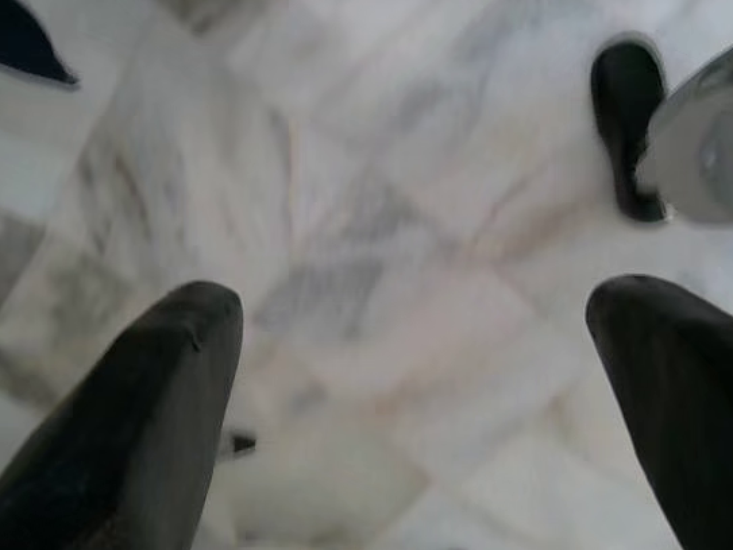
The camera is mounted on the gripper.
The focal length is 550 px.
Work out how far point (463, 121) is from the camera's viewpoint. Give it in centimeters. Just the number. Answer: 59.9
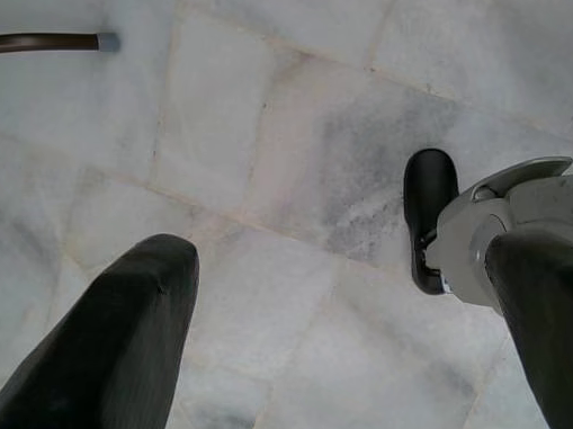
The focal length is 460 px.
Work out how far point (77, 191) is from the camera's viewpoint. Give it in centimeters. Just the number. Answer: 69.3
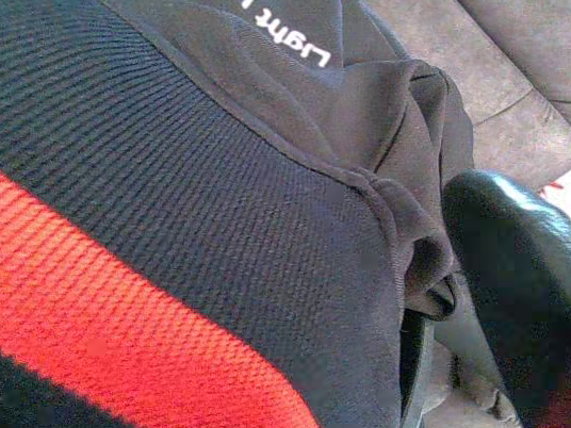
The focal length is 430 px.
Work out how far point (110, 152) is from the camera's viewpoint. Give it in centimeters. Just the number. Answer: 7.3
